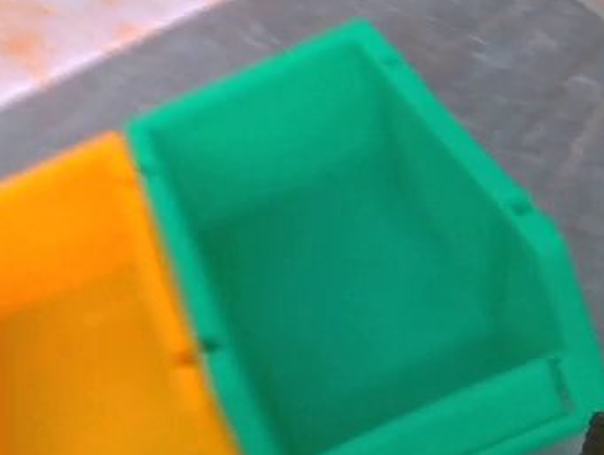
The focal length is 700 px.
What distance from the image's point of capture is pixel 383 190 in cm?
35.1

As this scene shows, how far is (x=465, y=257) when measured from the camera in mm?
303

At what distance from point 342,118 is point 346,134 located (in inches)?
0.46

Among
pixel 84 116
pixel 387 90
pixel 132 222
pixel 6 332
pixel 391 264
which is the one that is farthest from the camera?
pixel 84 116

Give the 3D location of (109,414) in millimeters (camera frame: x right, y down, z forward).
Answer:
(-87, 84, 310)

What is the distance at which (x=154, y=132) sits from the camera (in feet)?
1.00

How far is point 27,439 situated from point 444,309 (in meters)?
0.20

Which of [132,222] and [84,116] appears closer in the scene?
[132,222]

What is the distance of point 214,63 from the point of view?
0.44 m

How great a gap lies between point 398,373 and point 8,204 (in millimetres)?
184

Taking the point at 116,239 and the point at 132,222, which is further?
the point at 116,239

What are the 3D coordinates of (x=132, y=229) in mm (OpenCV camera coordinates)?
(-68, 1, 274)

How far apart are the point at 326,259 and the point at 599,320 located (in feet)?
0.39

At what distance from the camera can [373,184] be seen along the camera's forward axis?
0.35m

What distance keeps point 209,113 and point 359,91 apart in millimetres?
72

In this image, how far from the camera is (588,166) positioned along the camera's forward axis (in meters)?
0.34

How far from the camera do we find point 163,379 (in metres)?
0.32

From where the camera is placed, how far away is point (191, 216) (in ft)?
1.14

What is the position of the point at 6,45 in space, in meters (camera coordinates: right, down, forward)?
(-0.208, -0.128, 0.465)

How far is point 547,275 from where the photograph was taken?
9.19 inches

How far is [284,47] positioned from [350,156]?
116 mm

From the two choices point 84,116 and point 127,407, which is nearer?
point 127,407

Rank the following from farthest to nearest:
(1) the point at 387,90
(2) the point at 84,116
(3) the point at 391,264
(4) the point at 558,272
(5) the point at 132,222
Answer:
1. (2) the point at 84,116
2. (3) the point at 391,264
3. (1) the point at 387,90
4. (5) the point at 132,222
5. (4) the point at 558,272
